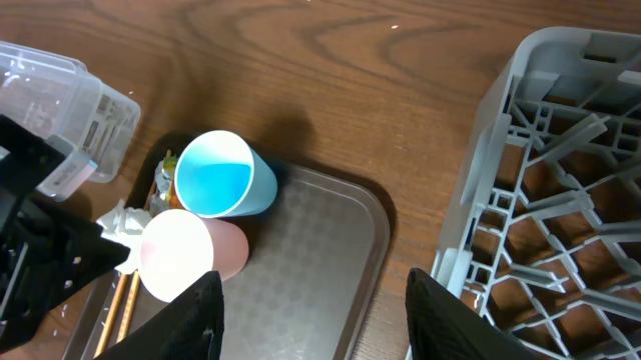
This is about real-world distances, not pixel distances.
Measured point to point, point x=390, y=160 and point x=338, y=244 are 9.9 cm apart.
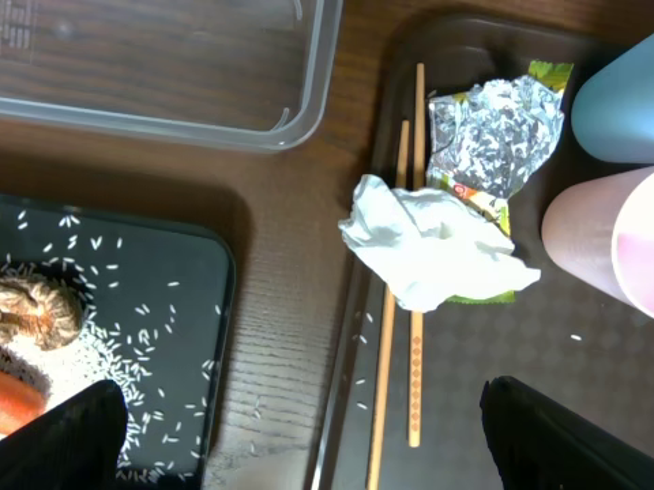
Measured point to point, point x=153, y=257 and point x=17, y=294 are 7.8 cm apart.
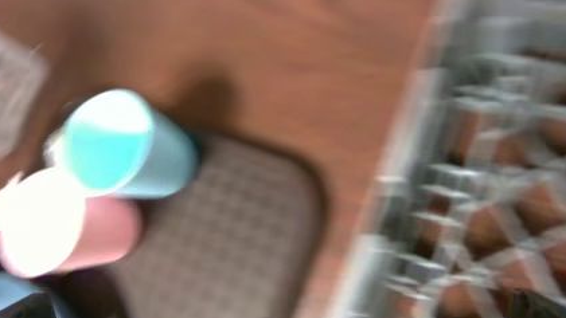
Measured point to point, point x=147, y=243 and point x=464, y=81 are 28.8 cm apart.
